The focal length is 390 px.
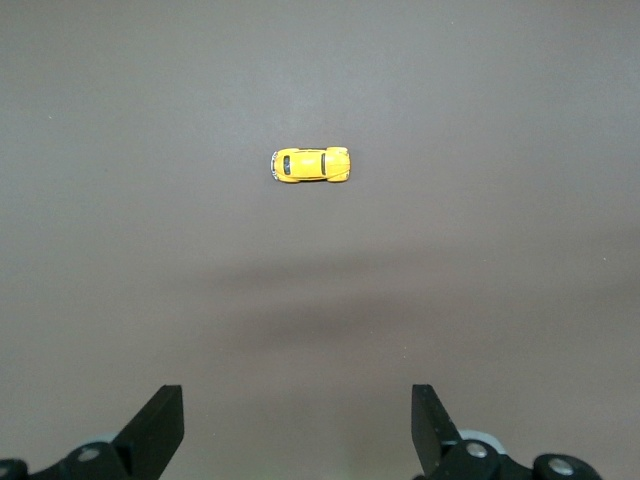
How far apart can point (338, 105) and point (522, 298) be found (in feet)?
1.34

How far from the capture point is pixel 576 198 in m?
0.58

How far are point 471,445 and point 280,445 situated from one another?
2.021 feet

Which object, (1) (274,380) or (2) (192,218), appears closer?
(2) (192,218)

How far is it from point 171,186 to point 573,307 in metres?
0.64

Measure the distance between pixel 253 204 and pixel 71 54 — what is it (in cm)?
31.3

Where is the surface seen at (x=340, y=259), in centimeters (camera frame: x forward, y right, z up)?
(58.4, 2.6, -2.3)

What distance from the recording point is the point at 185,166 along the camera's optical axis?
551mm

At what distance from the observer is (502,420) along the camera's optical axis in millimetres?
643

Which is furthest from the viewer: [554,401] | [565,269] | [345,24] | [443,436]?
[554,401]

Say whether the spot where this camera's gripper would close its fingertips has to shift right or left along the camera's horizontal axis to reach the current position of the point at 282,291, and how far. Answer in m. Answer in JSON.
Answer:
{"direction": "left", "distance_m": 0.051}

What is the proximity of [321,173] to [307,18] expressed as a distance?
0.685 ft

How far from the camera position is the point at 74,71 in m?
0.52

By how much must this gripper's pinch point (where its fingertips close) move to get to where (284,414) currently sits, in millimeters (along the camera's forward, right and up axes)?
(465, -53, -215)

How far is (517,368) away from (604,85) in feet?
1.46

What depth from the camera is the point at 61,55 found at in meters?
0.52

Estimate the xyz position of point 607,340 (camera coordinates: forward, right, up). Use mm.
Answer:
(622, 461, -156)

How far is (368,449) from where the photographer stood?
25.43 inches

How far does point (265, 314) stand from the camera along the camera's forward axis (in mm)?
596

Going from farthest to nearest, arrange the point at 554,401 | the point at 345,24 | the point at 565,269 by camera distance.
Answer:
the point at 554,401 → the point at 565,269 → the point at 345,24

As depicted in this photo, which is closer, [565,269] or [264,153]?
[264,153]

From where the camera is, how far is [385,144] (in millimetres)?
554

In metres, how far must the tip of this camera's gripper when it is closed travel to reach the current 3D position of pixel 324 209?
0.42

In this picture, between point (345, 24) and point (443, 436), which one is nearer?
point (443, 436)

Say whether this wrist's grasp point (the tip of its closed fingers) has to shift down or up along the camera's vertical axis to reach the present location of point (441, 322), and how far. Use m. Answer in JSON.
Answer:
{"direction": "down", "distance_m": 0.060}

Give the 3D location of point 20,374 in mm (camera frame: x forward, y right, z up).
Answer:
(601, -473, -204)

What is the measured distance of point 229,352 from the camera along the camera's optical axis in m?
0.61
